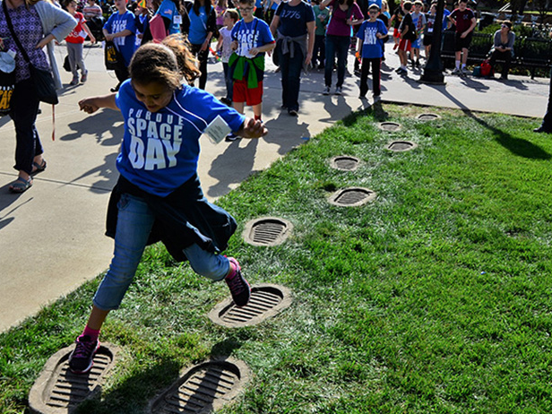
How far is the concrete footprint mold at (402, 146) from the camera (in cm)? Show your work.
Edge pixels: (387, 146), (415, 146)
Physical span ≈ 34.2 cm
Span in the image = 415 − 387 = 28 px
Focal length ≈ 650 px
Depth = focal length × physical span ÷ span in the image = 650 × 34.2 ÷ 28 = 793.9 cm
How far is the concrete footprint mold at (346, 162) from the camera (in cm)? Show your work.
Edge pixels: (330, 163), (359, 163)
Physical span ≈ 32.1 cm
Span in the image = 359 − 330 = 29 px
Depth = focal length × physical span ÷ span in the image = 650 × 32.1 ÷ 29 = 719.5 cm
